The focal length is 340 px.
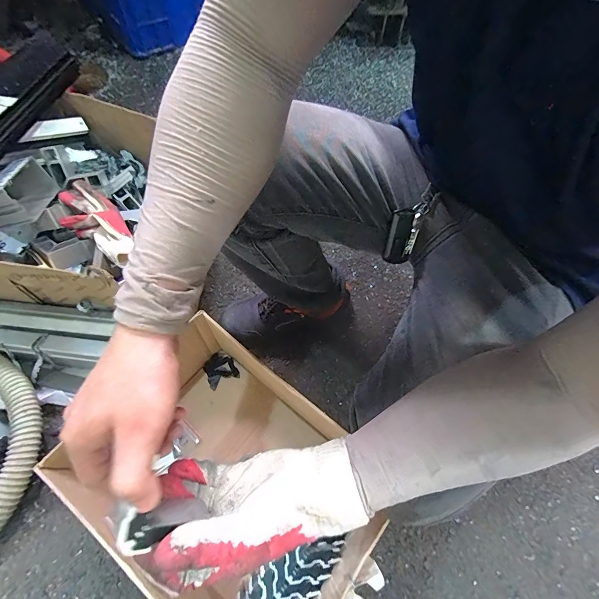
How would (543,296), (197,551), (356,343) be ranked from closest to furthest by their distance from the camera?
(197,551) → (543,296) → (356,343)

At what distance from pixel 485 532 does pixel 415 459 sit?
0.495 m

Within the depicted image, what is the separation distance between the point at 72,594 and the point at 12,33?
1.797 metres

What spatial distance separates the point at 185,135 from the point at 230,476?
0.942 feet

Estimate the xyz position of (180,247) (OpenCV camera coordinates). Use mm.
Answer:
(-87, -38, 251)

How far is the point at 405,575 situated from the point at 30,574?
0.608 meters

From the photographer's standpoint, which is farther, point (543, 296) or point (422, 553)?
point (422, 553)

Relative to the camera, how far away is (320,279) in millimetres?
591

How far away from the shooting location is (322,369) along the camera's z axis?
727 mm

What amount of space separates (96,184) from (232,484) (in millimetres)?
760

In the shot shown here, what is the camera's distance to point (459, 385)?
300 mm

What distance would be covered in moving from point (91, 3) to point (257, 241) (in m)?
1.365

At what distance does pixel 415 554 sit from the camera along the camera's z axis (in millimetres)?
586

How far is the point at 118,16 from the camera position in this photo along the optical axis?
3.829 feet

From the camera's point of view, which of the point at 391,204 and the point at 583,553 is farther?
the point at 583,553

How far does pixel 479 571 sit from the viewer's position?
57.8 centimetres

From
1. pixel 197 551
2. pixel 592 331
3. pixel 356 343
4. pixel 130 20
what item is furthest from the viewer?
pixel 130 20

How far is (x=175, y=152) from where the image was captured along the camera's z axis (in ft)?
0.819

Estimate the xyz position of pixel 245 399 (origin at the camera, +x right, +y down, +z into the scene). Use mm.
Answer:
(-107, 198, 679)

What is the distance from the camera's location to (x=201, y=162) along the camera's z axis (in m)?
0.250

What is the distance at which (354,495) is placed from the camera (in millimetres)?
273

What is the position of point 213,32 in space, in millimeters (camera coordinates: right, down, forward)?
(-60, -186, 238)

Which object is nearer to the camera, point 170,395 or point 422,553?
point 170,395
